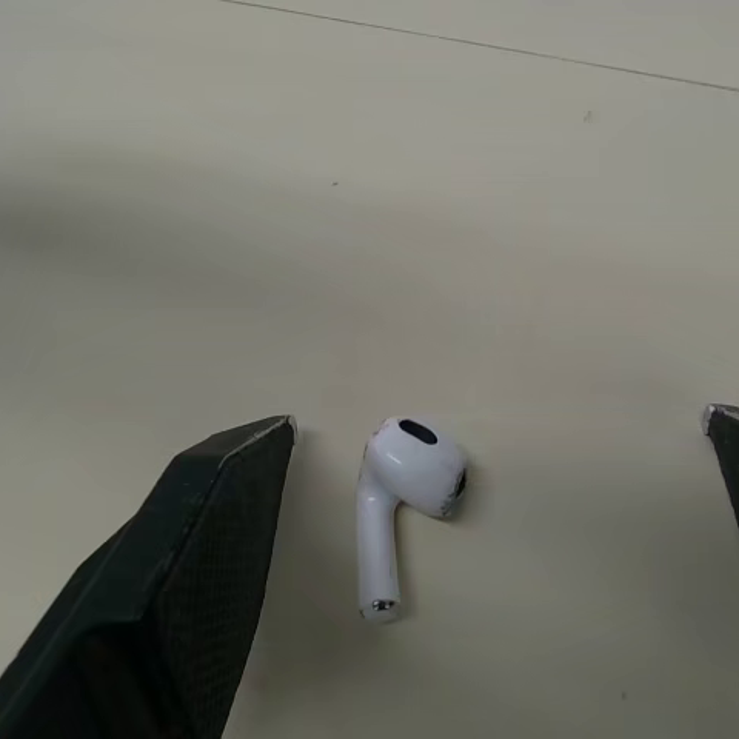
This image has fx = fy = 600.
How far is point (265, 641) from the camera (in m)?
0.088
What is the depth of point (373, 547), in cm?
9.1
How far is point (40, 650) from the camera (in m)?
0.056
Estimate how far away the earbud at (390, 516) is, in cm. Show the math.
Real size ≈ 2.5 cm
Opposite edges: (359, 579), (433, 430)
Apparent size = √((433 - 359)² + (579 - 430)²) = 166 px
Depth = focal length · real size / apparent size = 600 · 2.5 / 166 = 9.0 cm
